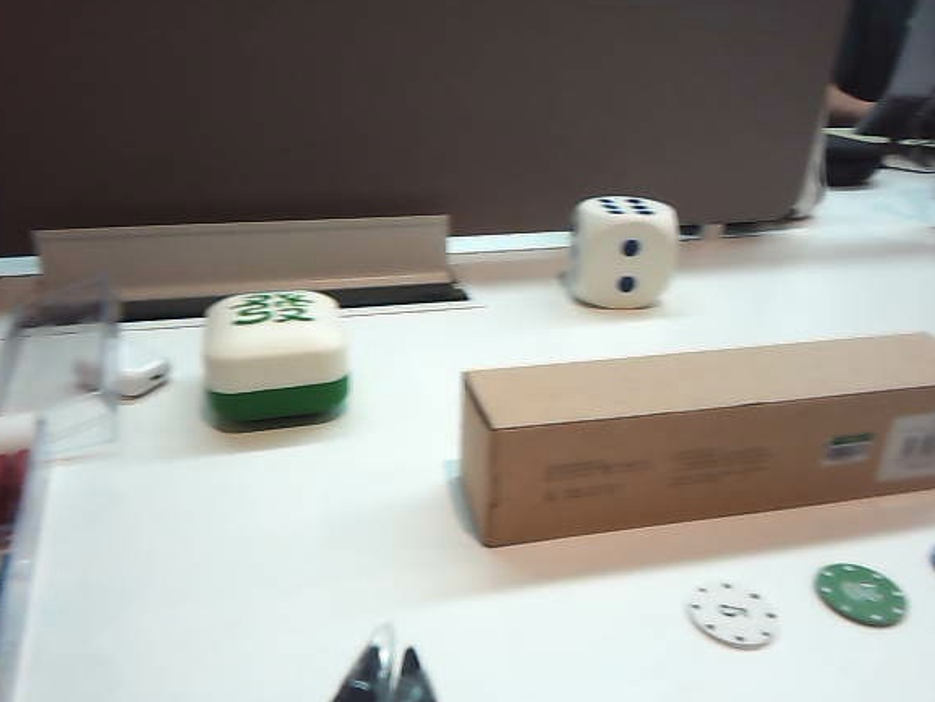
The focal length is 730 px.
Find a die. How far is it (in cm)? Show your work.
Position in the image: (624, 235)
Edge pixels: (617, 307), (629, 197)
Size in pixels = sqrt((629 - 617)**2 + (307 - 197)**2) = 111 px
Actual size ~ 10.0 cm
Depth = focal length * actual size / size in pixels = 730 * 10.0 / 111 = 65.8 cm
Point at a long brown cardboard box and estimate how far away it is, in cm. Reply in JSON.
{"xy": [610, 445], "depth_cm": 35.0}
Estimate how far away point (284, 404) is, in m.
0.450
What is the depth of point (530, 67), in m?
0.688
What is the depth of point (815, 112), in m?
0.783
